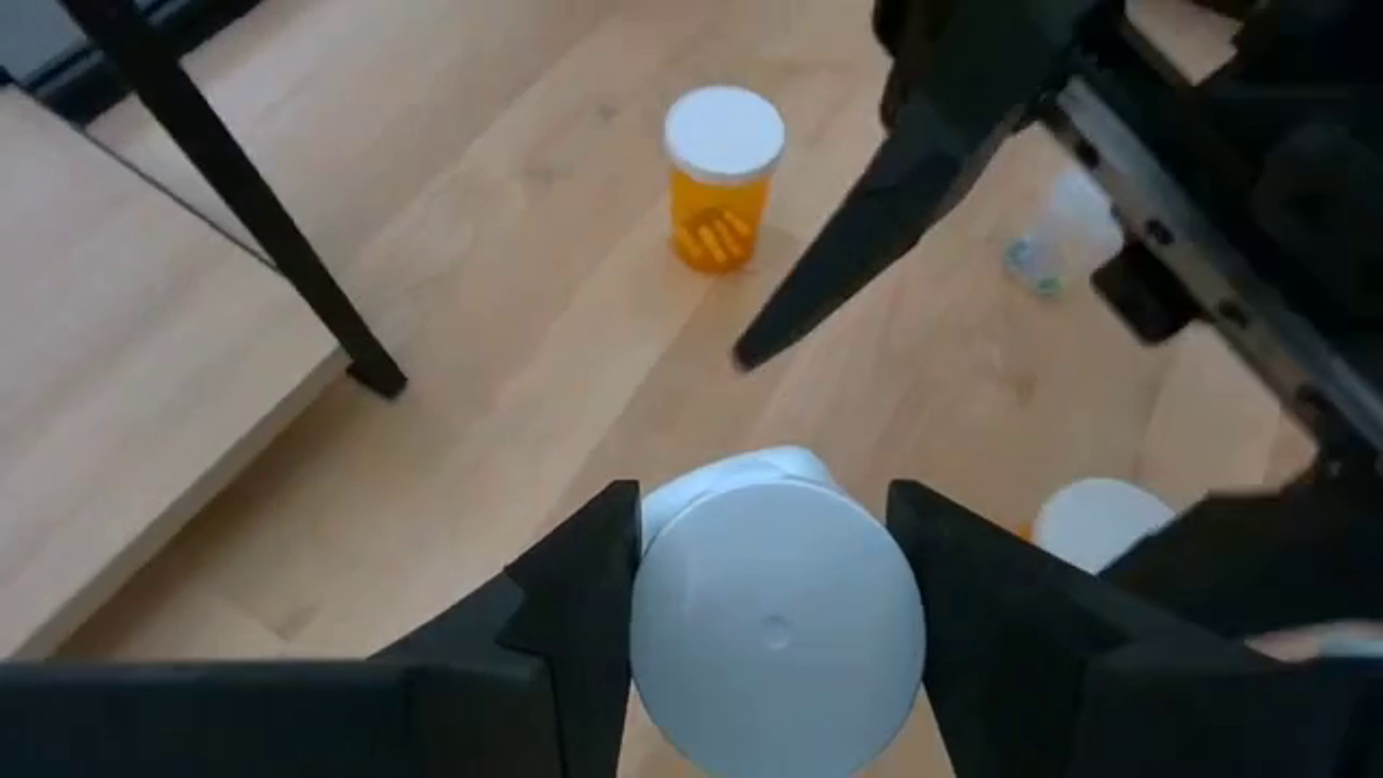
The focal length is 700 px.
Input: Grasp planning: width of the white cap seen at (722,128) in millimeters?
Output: 44
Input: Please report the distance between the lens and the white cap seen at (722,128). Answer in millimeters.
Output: 260
